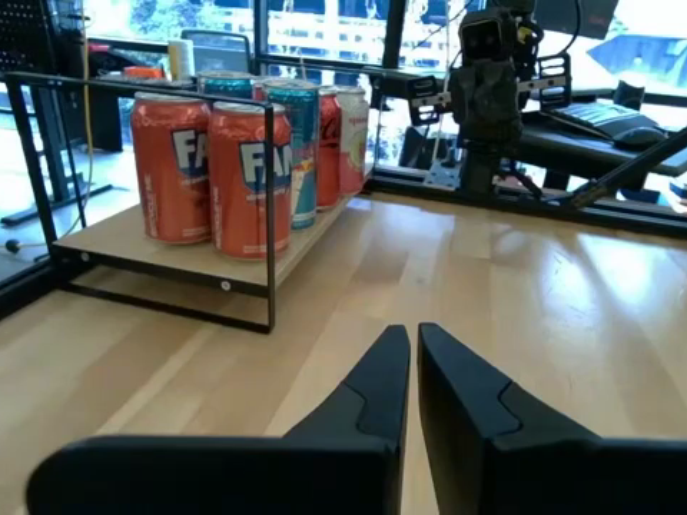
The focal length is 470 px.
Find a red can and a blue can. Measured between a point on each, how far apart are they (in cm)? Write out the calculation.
Red can: at (169, 120), depth ≈ 35.4 cm
Blue can: at (218, 83), depth ≈ 41.7 cm
Gap in the image plane ≈ 5.6 cm
Depth gap = 41.7 − 35.4 = 6.3 cm
Straight-line distance = √(gap in the image plane² + depth gap²) = √(5.6² + 6.3²) = 8.4 cm
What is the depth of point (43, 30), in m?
2.016
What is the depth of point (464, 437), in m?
0.069
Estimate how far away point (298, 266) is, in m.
0.483
